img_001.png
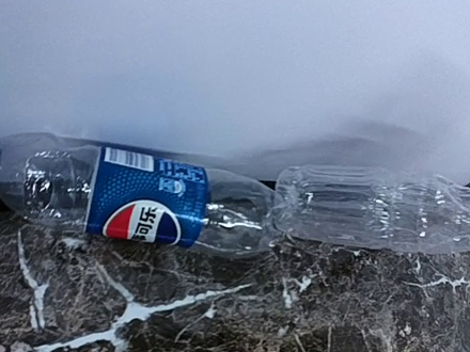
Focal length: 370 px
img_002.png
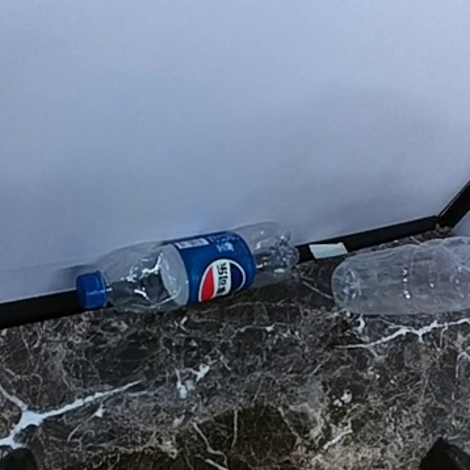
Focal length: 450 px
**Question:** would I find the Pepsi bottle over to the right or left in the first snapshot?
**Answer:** left

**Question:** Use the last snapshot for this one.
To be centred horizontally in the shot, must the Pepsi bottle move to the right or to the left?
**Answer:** right

